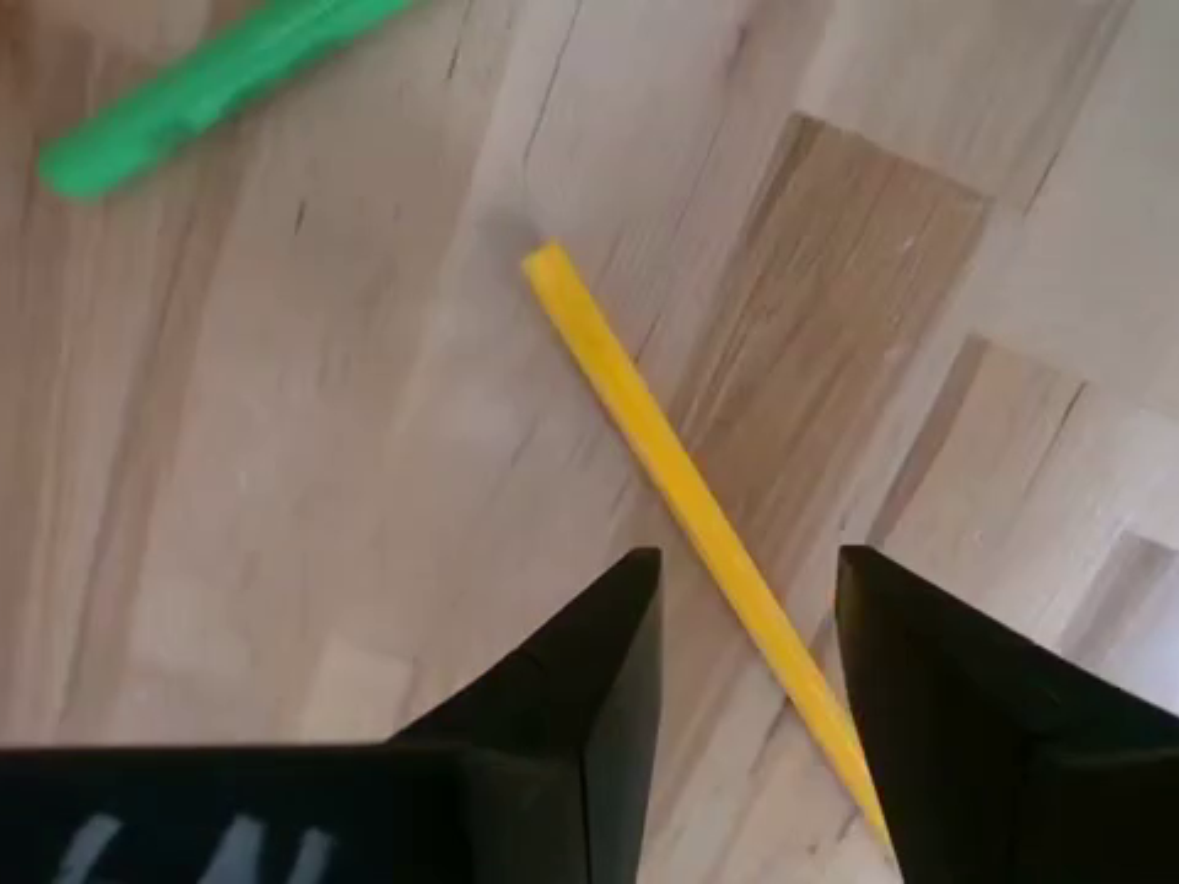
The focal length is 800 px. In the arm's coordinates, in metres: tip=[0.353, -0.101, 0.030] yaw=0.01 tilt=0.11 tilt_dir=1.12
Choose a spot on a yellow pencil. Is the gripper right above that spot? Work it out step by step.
Yellow pencil: pixel (706, 526)
Where the gripper would land: (730, 489)
Offset right in the picture ≈ -0.005 m
Offset up in the picture ≈ -0.006 m
Picture right, in the arm's axes = (cos(yaw), sin(yaw)) = (cos(0.01), sin(0.01)) = (1.000, 0.010)
Picture up, in the arm's axes = (-sin(yaw), cos(yaw)) = (-0.010, 1.000)
Move = offset right * picture right + offset up * picture up = -0.005 * (1.000, 0.010) + (-0.006) * (-0.010, 1.000) = (-0.005, -0.006) m
New position = tip + move = (0.353, -0.101) + (-0.005, -0.006) = (0.348, -0.107) m
Length of the move = sqrt((-0.005)^2 + (-0.006)^2) = 0.008 m
Lined up (within 0.02 m)? 0.008 < 0.02, so yes
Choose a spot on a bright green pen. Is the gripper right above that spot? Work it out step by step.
Bright green pen: pixel (229, 96)
Where the gripper would land: (730, 489)
Offset right in the picture ≈ -0.079 m
Offset up in the picture ≈ 0.066 m
Picture right, in the arm's axes = (cos(yaw), sin(yaw)) = (cos(0.01), sin(0.01)) = (1.000, 0.010)
Picture up, in the arm's axes = (-sin(yaw), cos(yaw)) = (-0.010, 1.000)
Move = offset right * picture right + offset up * picture up = -0.079 * (1.000, 0.010) + 0.066 * (-0.010, 1.000) = (-0.080, 0.065) m
New position = tip + move = (0.353, -0.101) + (-0.080, 0.065) = (0.273, -0.036) m
Length of the move = sqrt((-0.080)^2 + 0.065^2) = 0.103 m
Lined up (within 0.02 m)? 0.103 >= 0.02, so no
